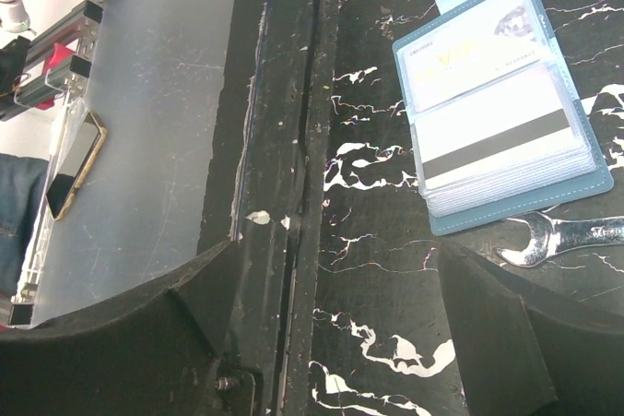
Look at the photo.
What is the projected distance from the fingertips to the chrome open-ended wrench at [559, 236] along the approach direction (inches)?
1.7 in
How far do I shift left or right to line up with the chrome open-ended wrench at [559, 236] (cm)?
12.3 cm to the right
